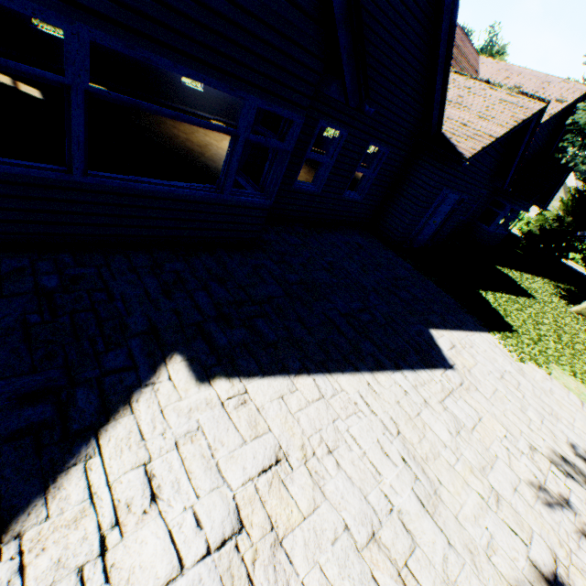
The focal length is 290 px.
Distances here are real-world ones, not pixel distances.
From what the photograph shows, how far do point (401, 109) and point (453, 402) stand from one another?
23.8 feet

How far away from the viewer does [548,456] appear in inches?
187

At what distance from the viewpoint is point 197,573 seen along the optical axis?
2.12 m

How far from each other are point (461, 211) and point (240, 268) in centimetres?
1063

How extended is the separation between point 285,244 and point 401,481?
16.6 ft

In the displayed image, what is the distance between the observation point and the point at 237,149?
4586mm

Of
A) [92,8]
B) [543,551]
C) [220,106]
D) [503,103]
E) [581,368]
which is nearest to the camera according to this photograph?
[92,8]

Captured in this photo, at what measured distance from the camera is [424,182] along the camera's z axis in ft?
30.3

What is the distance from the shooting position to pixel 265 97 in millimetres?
4305

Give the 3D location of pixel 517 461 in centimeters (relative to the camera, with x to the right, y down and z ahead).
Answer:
(335, 252, 437)

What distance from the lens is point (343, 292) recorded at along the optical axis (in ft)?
20.5

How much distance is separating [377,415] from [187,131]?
38.4 ft

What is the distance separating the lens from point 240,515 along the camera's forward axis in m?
2.50

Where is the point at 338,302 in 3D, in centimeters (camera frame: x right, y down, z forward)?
(90, 19, 584)

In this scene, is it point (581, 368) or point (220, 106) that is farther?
point (220, 106)

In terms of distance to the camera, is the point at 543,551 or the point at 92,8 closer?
the point at 92,8

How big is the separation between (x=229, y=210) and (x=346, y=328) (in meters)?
2.99

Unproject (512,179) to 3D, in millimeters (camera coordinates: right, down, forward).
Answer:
(8239, -4283, 11008)

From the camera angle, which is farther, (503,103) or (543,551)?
(503,103)

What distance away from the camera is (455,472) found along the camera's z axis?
3752mm

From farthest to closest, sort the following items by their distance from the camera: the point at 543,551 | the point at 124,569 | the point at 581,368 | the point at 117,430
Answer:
1. the point at 581,368
2. the point at 543,551
3. the point at 117,430
4. the point at 124,569

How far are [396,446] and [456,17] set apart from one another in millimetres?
8368

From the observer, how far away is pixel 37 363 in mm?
2785
